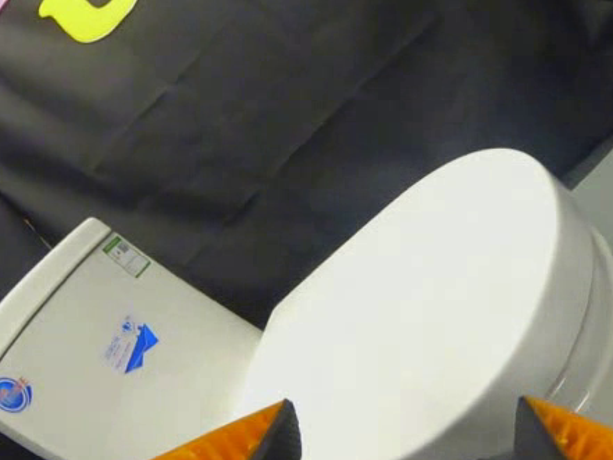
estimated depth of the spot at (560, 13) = 85.9 cm
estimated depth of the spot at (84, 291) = 49.3 cm
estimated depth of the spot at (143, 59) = 102.0 cm
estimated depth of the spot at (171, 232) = 115.3 cm
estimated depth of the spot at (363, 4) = 91.6 cm
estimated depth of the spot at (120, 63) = 103.0 cm
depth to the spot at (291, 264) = 115.6 cm
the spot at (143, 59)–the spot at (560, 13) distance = 103.6 cm
